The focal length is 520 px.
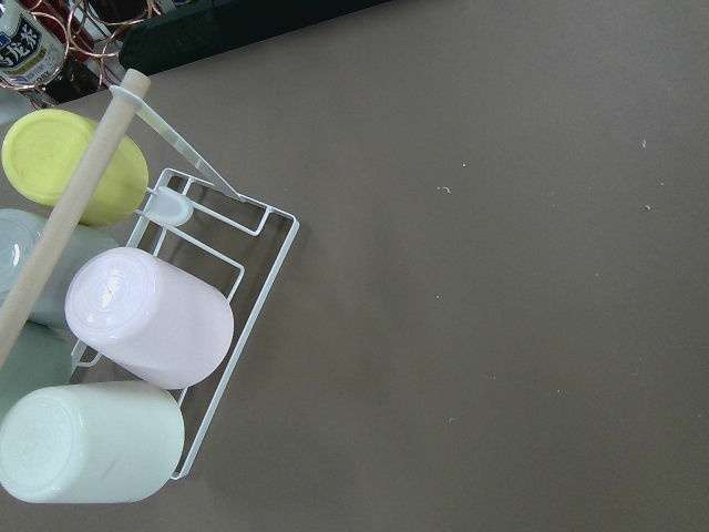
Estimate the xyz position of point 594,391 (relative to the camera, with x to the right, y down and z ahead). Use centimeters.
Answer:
(18.0, 9.2, 38.8)

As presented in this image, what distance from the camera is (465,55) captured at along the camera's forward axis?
1.504 feet

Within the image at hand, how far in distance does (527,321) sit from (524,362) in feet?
0.10

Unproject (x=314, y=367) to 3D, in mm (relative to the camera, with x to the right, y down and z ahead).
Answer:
(-33, 80, 417)

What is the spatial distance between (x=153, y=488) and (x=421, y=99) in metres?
0.36

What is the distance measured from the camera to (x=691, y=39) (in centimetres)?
43.7

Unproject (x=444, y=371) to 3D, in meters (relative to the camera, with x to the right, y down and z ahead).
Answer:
(0.070, 0.081, 0.404)

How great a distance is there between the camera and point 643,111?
429 mm

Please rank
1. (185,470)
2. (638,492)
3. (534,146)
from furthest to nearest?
(534,146) > (185,470) > (638,492)

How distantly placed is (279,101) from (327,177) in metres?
0.09

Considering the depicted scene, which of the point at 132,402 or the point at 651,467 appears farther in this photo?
the point at 651,467

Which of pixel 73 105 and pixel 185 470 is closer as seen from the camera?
pixel 185 470

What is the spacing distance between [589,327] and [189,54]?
42.7cm

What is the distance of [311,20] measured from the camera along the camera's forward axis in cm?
48.0

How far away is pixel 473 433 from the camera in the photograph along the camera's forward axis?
0.39 metres

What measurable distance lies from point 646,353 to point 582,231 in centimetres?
10.4

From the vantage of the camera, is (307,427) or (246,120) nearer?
(307,427)

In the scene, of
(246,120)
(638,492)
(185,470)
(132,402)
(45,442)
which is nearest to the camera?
(45,442)

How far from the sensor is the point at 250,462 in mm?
407

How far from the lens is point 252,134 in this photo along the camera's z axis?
0.47 metres

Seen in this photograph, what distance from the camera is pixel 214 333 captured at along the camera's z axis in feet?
1.07

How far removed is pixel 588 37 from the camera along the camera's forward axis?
1.470 ft

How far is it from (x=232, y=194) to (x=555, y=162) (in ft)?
0.90
